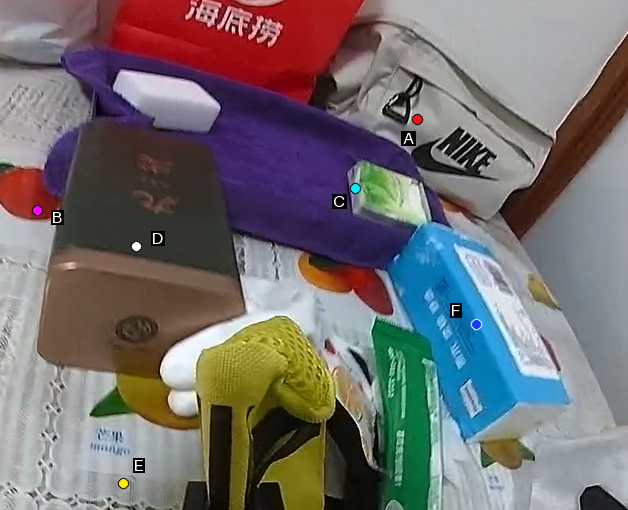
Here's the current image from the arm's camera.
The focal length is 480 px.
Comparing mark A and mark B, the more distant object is mark A.
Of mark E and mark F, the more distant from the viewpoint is mark F.
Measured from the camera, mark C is 43.4cm away.
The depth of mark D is 17.9cm.
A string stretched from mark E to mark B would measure 17.2cm.
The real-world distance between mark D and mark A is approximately 45.5cm.
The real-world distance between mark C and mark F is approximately 18.0cm.
